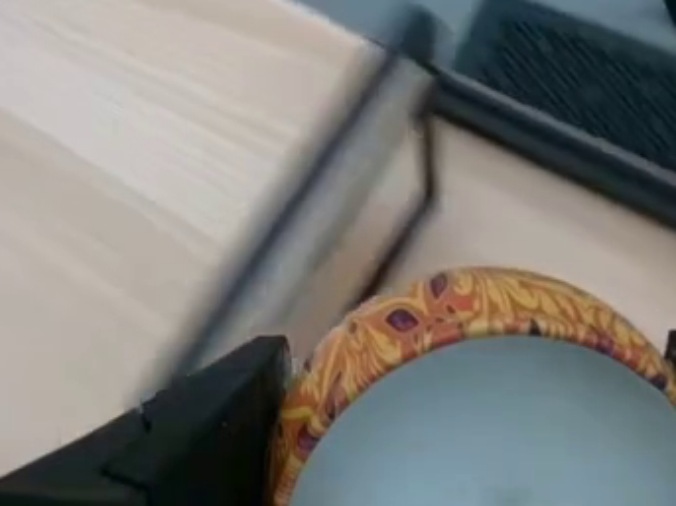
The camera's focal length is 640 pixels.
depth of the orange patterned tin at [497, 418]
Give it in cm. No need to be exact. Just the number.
8
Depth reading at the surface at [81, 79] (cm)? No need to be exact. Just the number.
24
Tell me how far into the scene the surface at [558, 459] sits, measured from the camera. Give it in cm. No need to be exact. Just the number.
8
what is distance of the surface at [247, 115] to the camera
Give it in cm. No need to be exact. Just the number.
23
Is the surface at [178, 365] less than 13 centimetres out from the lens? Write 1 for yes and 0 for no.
0
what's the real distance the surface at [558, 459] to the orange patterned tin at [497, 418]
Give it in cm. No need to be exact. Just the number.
1
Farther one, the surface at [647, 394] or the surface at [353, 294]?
surface at [353, 294]
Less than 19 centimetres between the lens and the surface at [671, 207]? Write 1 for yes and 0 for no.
0
